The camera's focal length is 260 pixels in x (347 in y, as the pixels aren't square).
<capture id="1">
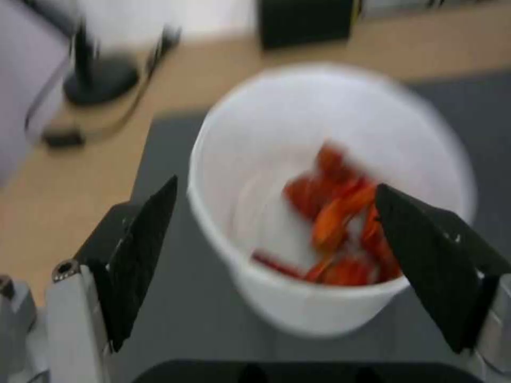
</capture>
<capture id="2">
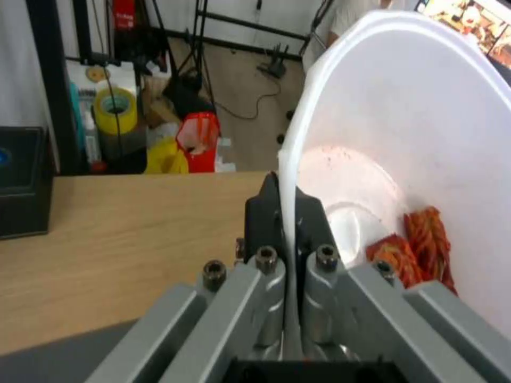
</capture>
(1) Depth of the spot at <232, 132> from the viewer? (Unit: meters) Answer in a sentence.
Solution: Its depth is about 2.156 m.
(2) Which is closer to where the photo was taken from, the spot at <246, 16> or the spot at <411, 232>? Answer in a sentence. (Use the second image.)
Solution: I'd say the spot at <411, 232>.
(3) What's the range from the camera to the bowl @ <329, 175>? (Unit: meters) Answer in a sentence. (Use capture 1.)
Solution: That's 0.321 m.
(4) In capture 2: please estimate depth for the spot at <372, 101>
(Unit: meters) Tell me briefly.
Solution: Around 0.197 m.
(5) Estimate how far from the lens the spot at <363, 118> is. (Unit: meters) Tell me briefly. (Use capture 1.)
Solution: Somewhere near 0.299 m.
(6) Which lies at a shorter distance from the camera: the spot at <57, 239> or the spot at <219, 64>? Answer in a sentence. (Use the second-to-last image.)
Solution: The spot at <57, 239> is in front.
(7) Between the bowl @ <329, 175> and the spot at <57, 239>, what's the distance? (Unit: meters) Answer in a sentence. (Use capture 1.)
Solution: It comes to 0.345 m.
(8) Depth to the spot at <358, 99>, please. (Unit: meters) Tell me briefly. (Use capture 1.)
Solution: Approximately 0.298 m.
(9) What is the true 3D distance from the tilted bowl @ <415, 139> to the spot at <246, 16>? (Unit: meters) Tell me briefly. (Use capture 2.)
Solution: Around 3.248 m.
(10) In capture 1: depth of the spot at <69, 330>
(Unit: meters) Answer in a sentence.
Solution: The depth is 0.061 m.
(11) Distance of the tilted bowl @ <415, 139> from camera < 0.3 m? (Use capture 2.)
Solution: Yes.
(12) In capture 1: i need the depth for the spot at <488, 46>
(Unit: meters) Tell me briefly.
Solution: 0.505 m from the camera.
